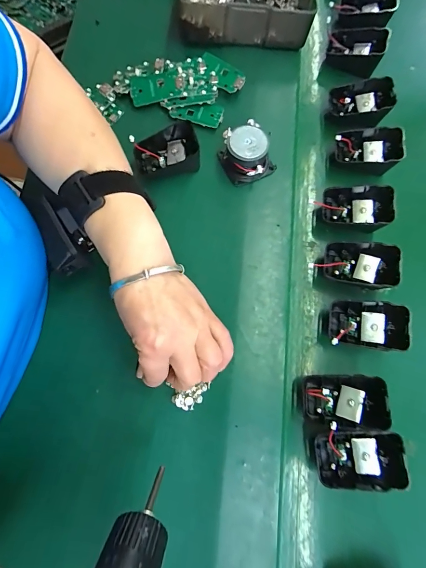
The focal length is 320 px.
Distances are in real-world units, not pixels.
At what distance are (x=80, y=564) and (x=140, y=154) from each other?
371 millimetres

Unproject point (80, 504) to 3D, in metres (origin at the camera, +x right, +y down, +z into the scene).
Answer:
(-0.111, 0.185, 0.271)

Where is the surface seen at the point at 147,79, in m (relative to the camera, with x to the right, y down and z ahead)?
(-0.077, -0.241, 0.381)

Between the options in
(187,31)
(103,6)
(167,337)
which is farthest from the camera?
(103,6)

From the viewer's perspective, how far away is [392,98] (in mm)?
364

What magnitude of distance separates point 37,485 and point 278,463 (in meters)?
0.210

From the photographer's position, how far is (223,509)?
27.4cm

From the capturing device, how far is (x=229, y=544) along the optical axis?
26.6 centimetres

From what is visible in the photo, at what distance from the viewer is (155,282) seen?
0.830 ft

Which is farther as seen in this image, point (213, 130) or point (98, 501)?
point (213, 130)

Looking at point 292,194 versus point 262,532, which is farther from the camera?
point 292,194

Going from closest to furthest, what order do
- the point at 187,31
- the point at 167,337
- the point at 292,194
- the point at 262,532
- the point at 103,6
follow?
the point at 167,337 < the point at 262,532 < the point at 292,194 < the point at 187,31 < the point at 103,6

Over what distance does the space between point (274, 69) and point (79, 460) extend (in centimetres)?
48.9

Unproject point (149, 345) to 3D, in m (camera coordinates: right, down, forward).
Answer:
(-0.048, 0.046, 0.241)

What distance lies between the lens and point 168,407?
11.70 inches

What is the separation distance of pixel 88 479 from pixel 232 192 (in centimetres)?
31.0

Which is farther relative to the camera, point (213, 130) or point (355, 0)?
point (355, 0)

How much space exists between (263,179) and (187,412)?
0.257 m

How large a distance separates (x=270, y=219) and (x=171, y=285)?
151 millimetres

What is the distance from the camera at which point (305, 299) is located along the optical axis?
0.336 m

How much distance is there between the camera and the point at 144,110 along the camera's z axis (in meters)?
0.388

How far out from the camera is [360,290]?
0.338 m

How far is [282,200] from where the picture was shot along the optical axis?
0.358m
